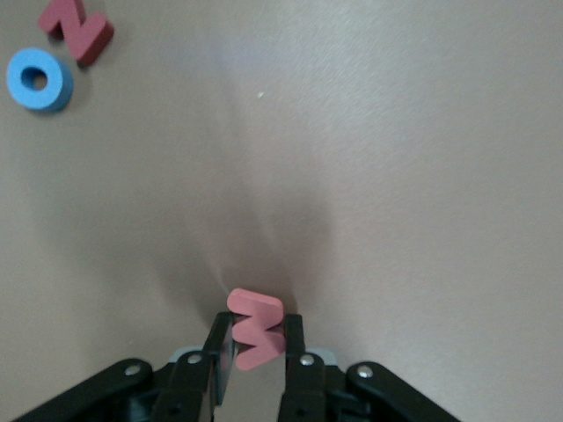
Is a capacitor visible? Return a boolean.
False
Based on this photo, what's the distance between point (32, 385) and the small red letter at pixel (82, 30)? Write "absent" for anything that's not in the picture.
16.9cm
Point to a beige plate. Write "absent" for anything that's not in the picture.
absent
